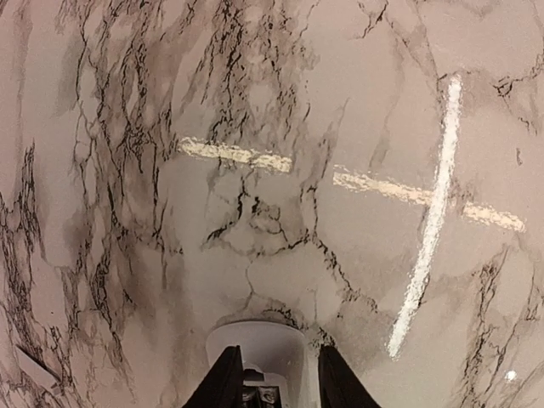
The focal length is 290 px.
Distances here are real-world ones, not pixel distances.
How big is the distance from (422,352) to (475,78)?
13.3 cm

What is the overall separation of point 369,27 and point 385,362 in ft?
0.51

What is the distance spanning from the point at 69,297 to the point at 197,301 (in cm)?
9.1

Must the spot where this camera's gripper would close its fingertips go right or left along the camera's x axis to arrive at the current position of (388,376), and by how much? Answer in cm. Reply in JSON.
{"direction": "right", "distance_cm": 5.5}

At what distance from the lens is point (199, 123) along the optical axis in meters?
0.12

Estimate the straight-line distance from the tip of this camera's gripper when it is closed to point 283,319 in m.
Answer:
0.03

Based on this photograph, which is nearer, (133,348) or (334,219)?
(334,219)

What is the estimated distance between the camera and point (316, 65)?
0.11 metres

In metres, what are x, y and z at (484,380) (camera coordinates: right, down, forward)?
(0.119, 0.098, 0.115)

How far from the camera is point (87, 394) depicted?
0.15 m

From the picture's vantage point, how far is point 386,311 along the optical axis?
11.7cm

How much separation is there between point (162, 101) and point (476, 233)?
15.6 centimetres

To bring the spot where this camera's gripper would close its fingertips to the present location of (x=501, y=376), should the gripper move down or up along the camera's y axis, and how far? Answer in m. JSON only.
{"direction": "down", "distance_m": 0.045}

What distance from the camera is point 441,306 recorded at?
0.11 meters

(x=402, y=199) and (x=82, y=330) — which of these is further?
(x=82, y=330)

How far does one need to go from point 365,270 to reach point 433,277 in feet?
0.11

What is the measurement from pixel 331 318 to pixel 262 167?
0.07 metres

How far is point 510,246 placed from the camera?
0.351 feet

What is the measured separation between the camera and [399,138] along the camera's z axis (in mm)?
109

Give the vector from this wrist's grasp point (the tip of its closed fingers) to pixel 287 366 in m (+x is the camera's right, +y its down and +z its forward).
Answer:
(0.004, 0.017, 0.023)

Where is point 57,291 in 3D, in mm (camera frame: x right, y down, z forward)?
(-139, 51, 140)

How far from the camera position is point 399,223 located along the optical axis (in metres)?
0.11

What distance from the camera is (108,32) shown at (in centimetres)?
11.9

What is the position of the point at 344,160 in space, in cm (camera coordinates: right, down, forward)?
(2.7, -2.0, 11.3)

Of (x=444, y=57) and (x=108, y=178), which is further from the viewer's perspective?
(x=108, y=178)
